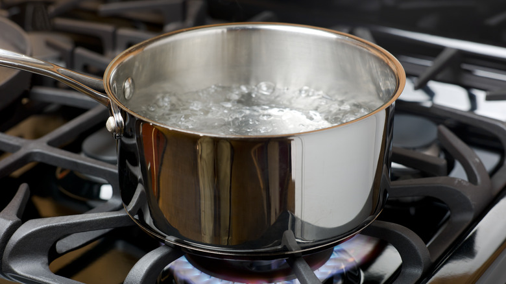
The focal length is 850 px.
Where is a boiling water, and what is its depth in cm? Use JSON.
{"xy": [249, 109], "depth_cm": 59.9}
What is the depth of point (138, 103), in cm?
57.5
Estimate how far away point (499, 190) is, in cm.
56.0
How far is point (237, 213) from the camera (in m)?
0.456
